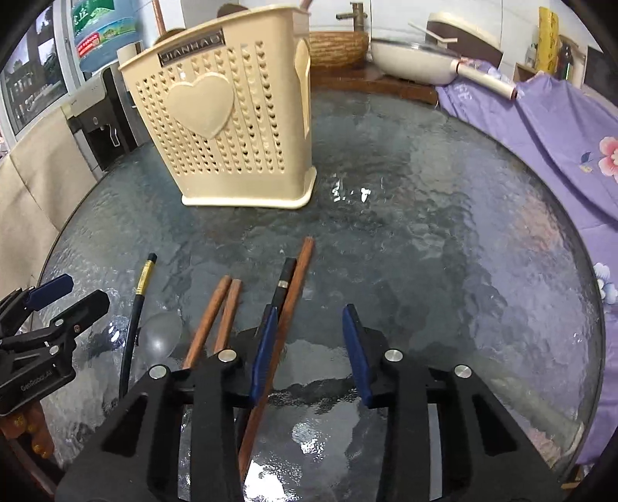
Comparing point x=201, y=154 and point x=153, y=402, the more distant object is point x=201, y=154.
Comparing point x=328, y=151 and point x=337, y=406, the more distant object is point x=328, y=151.
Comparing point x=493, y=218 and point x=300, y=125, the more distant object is point x=493, y=218.
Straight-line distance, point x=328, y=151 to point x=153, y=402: 27 cm.
